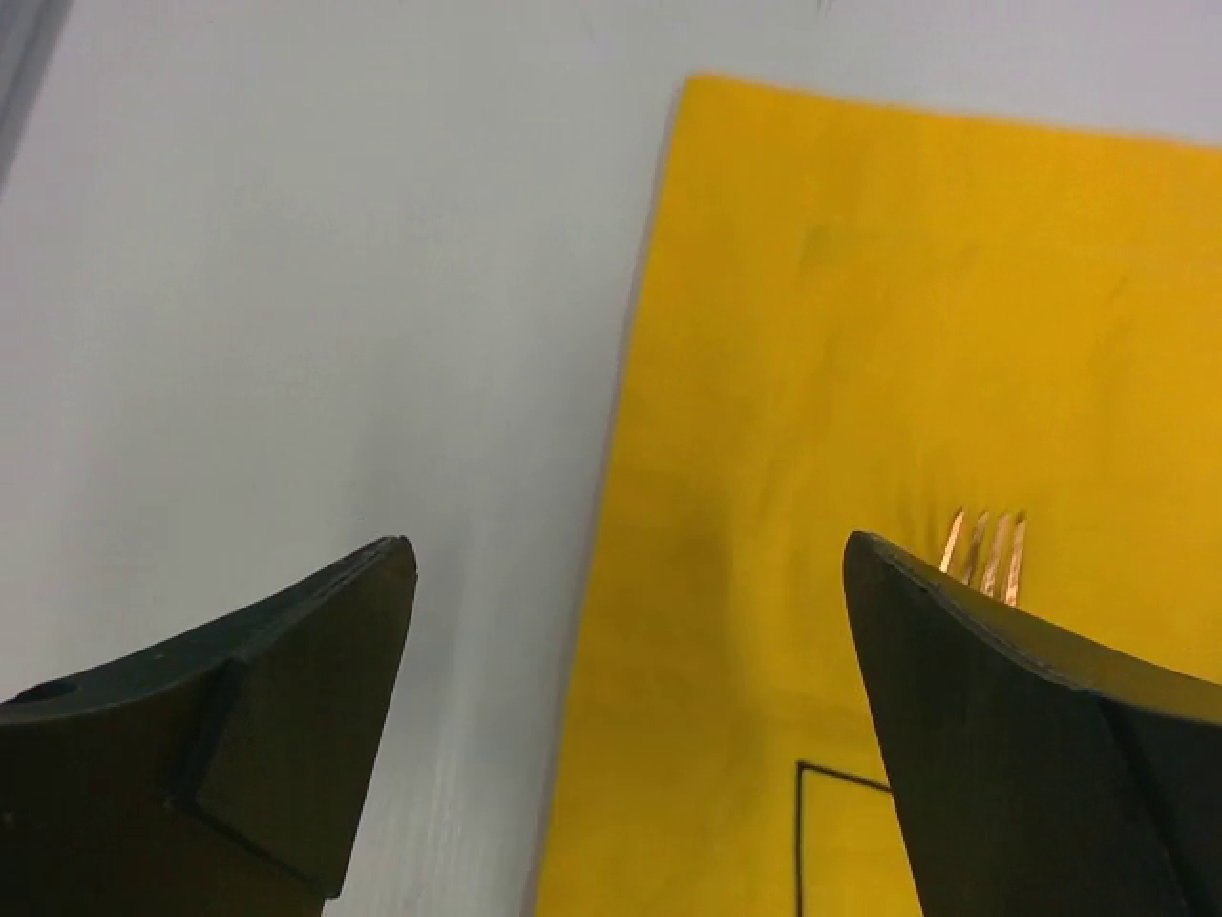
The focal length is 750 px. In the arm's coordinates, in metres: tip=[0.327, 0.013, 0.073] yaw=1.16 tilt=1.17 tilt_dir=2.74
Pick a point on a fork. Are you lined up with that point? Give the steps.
Fork: at (1003, 539)
Where the gripper would land if lowered straight down: (629, 589)
Offset right in the image ≈ 0.100 m
Offset up in the image ≈ 0.013 m
Image right, in the arm's axes = (cos(yaw), sin(yaw)) = (cos(1.16), sin(1.16)) = (0.399, 0.917)
Image up, in the arm's axes = (-sin(yaw), cos(yaw)) = (-0.917, 0.399)
Move = offset right · image right + offset up · image up = 0.100 · (0.399, 0.917) + 0.013 · (-0.917, 0.399) = (0.028, 0.097) m
Target = tip + move = (0.327, 0.013) + (0.028, 0.097) = (0.355, 0.110) m
Length of the move = √(0.028² + 0.097²) = 0.101 m
Lined up (within 0.02 m)? 0.101 ≥ 0.02, so no
